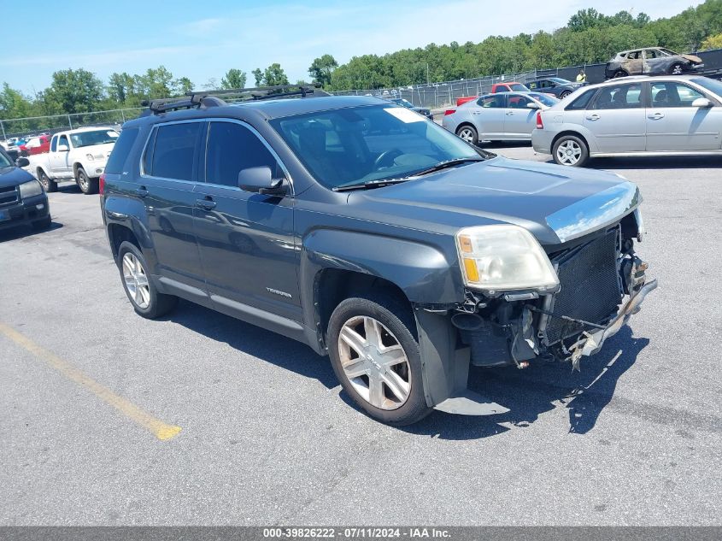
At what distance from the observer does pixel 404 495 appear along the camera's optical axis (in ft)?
10.6

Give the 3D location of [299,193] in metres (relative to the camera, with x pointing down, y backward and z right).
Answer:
(-0.49, -4.09, -0.40)

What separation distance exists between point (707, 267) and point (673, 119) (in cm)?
590

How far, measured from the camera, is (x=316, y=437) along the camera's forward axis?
387 centimetres

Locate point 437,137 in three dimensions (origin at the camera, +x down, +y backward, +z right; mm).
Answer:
(-1054, -5027, 608)

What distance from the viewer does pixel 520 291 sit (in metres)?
3.22

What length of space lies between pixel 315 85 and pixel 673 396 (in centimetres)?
518

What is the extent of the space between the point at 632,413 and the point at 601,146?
9068 mm

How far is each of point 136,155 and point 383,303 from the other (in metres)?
3.41

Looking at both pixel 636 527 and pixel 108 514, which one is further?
pixel 108 514

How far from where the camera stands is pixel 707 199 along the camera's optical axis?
29.0 feet

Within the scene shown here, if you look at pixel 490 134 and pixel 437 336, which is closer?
pixel 437 336

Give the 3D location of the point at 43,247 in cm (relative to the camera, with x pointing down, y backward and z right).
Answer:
(-40, -1095, -547)

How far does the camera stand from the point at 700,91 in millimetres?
10820

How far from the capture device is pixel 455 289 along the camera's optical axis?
325 centimetres

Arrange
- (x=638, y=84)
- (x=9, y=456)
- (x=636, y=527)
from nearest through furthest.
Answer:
(x=636, y=527) < (x=9, y=456) < (x=638, y=84)

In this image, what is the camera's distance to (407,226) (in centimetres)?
347

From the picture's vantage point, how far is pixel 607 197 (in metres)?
3.78

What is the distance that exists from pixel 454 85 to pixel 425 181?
151ft

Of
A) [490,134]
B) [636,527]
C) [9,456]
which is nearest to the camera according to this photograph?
[636,527]

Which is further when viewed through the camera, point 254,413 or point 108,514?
point 254,413

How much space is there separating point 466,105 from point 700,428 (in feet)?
51.5

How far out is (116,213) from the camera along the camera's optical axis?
6.13m
